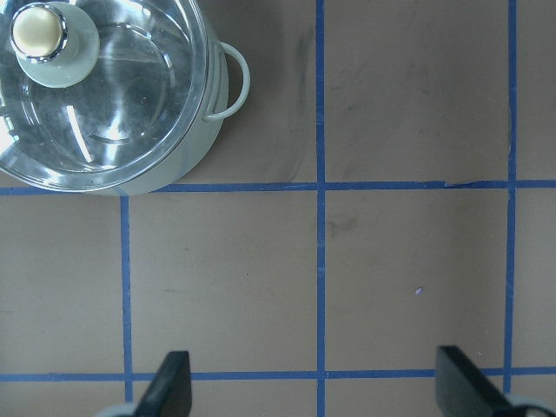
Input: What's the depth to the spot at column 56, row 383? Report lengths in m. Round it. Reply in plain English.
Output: Close to 0.51 m.
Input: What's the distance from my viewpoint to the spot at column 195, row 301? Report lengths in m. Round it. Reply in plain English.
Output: Approximately 0.50 m.
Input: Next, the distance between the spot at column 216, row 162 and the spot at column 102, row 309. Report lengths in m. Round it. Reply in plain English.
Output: About 0.23 m, straight-line.
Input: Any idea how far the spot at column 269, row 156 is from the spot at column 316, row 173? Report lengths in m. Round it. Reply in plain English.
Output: About 0.06 m.
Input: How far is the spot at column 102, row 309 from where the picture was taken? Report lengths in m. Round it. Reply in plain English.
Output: Depth: 0.50 m.
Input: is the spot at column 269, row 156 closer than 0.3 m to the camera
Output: no
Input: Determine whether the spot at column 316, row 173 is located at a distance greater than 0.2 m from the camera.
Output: yes
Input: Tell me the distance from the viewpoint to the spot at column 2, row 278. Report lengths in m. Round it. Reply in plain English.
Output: Approximately 0.50 m.
